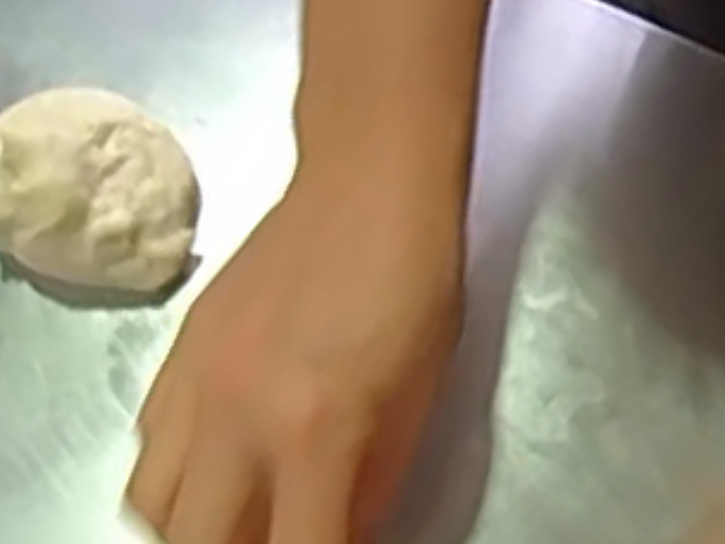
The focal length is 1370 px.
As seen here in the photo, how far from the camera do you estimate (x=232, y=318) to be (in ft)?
1.251

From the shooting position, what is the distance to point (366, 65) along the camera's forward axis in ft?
1.277

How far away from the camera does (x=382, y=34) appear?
38.7 centimetres

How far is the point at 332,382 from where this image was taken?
1.192 feet

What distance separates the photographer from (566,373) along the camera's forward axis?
480 millimetres

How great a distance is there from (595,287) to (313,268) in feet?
0.478

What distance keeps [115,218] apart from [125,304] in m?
0.041

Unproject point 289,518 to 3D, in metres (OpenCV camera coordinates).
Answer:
(-0.019, 0.066, 0.372)

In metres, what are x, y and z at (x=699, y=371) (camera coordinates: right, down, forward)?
(0.120, 0.035, 0.483)

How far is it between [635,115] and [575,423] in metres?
0.191

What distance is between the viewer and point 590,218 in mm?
498

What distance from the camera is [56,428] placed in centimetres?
50.2

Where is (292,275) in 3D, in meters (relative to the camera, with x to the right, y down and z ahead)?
(-0.019, 0.001, 0.380)

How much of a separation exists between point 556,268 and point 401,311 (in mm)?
133

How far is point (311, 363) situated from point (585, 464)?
140 mm

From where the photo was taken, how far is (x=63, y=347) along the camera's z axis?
505 mm

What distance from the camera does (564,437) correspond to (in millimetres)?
471

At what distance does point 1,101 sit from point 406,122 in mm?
212
